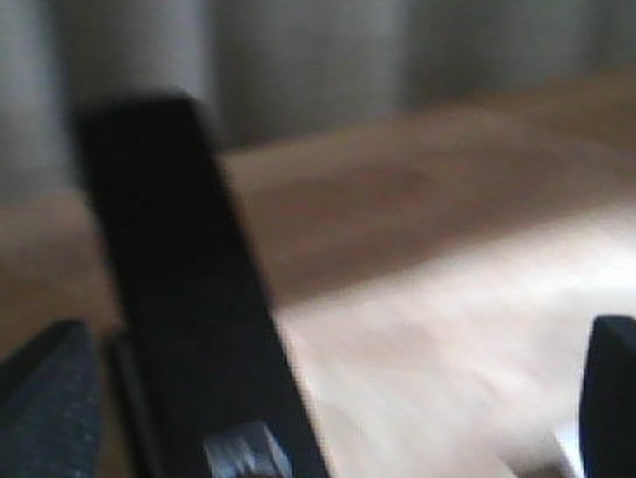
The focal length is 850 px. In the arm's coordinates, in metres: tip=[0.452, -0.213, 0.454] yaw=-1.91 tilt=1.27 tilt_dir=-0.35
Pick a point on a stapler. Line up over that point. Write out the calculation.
Stapler: pixel (183, 268)
Going straight down, the gripper lands: below the picture
Gap right in the picture ≈ -0.036 m
Gap up in the picture ≈ 0.072 m
Picture right, in the arm's axes = (cos(yaw), sin(yaw)) = (cos(-1.91), sin(-1.91)) = (-0.333, -0.943)
Picture up, in the arm's axes = (-sin(yaw), cos(yaw)) = (0.943, -0.333)
Move = gap right × picture right + gap up × picture up = -0.036 × (-0.333, -0.943) + 0.072 × (0.943, -0.333) = (0.080, 0.010) m
New position = tip + move = (0.452, -0.213) + (0.080, 0.010) = (0.532, -0.203) m
Length of the move = √(0.080² + 0.010²) = 0.081 m
Already lined up (within 0.02 m)? 0.081 ≥ 0.02, so no
